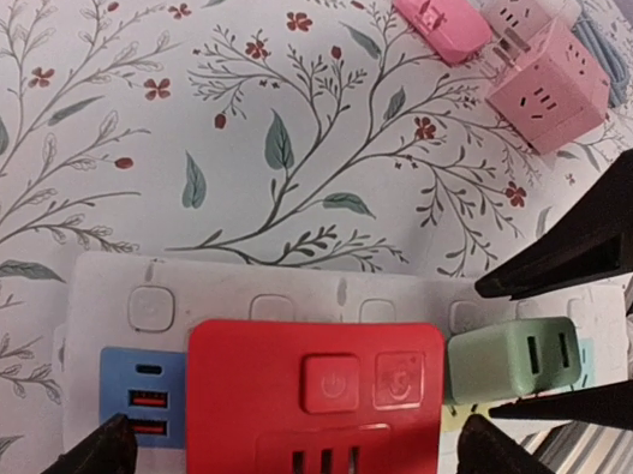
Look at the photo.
Question: Sharing only one half of the picture, right or left, which half would mostly leave out the pink cube socket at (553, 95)?
1: left
2: right
Answer: 1

Question: Would rotating the camera to the left push the pink cube socket further from the centre of view?
1: no
2: yes
Answer: 2

Question: If the camera's view of one object were obstructed by the other after lining them up, which would be doing the obstructing, the red cube adapter or the pink cube socket?
1: the red cube adapter
2: the pink cube socket
Answer: 1

Question: Suppose a leash fixed at the camera lets a toy go as far as the red cube adapter at most. Could the toy get to the pink cube socket?
1: no
2: yes
Answer: 1

Question: If the photo were rotated 90 degrees clockwise, which would be further right: the red cube adapter or the pink cube socket?
1: the pink cube socket
2: the red cube adapter
Answer: 1

